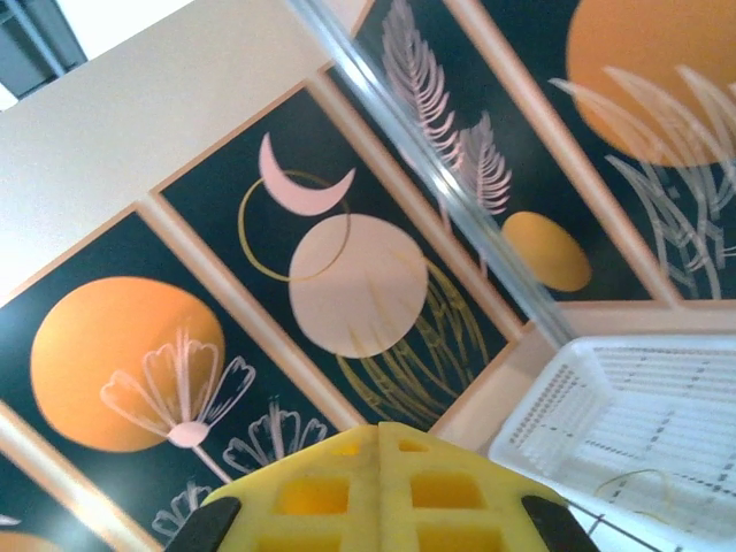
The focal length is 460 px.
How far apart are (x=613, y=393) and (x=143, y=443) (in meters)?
0.742

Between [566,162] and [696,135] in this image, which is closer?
[696,135]

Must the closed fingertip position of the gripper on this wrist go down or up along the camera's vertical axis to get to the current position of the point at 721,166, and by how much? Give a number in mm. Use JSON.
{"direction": "up", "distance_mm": 155}

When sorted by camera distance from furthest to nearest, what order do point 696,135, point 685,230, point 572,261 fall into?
point 572,261 > point 685,230 > point 696,135

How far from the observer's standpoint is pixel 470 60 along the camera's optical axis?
0.622 metres

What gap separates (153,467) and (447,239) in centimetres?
62.3

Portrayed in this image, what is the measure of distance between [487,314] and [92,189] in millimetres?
702

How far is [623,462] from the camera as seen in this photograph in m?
0.625

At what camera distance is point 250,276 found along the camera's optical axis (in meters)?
0.741

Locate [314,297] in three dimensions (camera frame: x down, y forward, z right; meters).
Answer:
(0.028, 0.775, -0.090)

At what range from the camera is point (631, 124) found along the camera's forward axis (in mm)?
515

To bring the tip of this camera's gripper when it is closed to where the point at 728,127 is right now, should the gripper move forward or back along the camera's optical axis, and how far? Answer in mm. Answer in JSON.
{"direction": "forward", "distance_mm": 351}

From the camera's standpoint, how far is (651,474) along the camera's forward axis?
0.583 m

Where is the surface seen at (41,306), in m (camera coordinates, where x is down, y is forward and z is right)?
(0.037, 0.640, -0.463)

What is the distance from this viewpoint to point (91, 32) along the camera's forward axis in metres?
2.319

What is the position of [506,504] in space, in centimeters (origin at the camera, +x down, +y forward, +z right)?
(3.0, 6.1, 1.9)

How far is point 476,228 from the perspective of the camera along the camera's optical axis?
33.84 inches

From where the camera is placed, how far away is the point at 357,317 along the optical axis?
798 millimetres

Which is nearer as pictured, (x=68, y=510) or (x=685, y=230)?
(x=685, y=230)

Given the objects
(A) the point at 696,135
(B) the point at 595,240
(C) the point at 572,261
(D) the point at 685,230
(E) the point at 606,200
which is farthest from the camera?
(C) the point at 572,261

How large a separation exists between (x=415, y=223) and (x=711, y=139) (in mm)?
463

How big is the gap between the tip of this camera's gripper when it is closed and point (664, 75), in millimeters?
527

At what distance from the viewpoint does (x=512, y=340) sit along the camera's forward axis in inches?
35.22

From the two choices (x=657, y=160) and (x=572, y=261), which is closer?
(x=657, y=160)

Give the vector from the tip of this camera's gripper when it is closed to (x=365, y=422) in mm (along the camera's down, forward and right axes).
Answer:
(214, 701, -6)

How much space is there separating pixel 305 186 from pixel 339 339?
0.883ft

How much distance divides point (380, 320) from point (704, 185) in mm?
502
